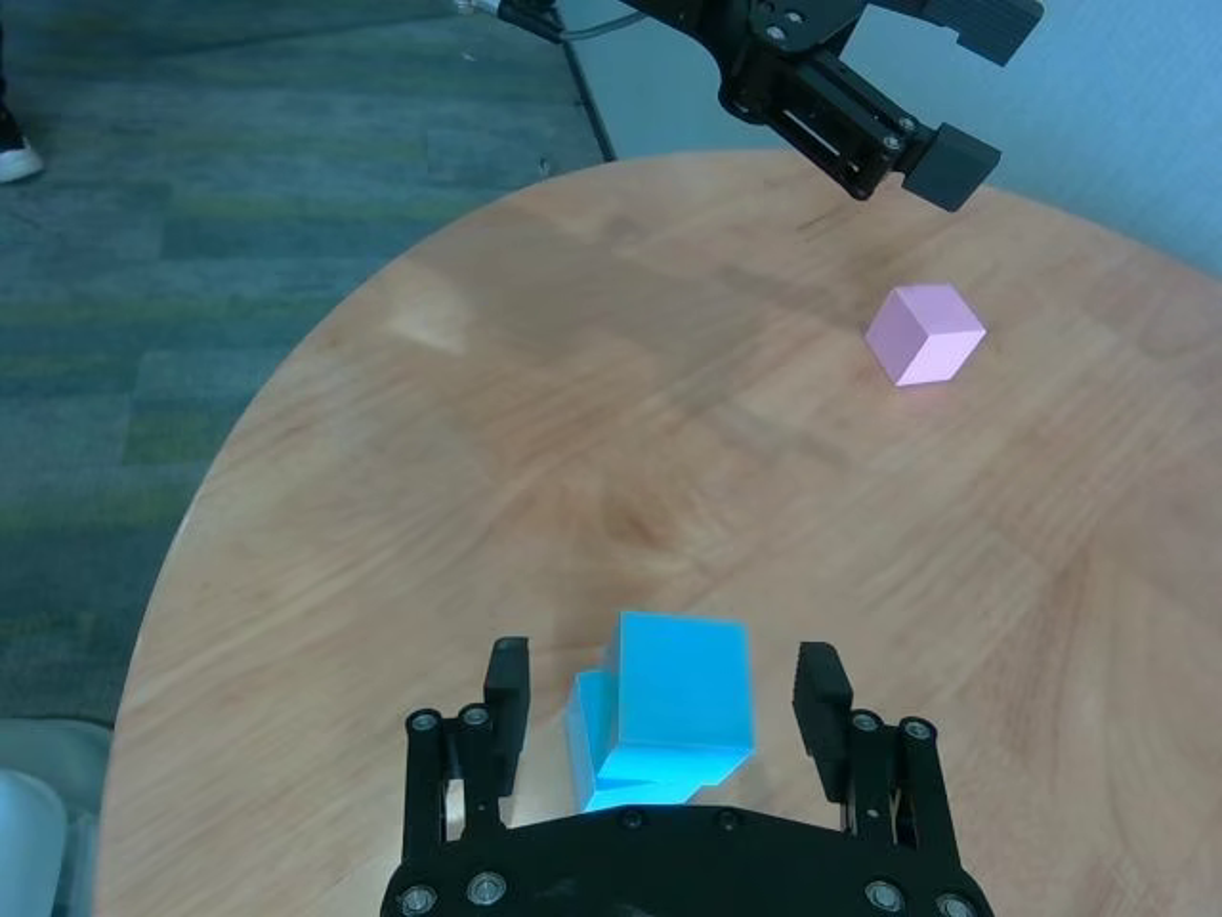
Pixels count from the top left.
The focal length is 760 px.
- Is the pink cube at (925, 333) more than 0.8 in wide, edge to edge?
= yes
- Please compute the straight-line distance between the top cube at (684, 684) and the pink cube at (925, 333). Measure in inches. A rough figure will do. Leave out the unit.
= 8
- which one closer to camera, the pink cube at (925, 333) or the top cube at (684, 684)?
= top cube
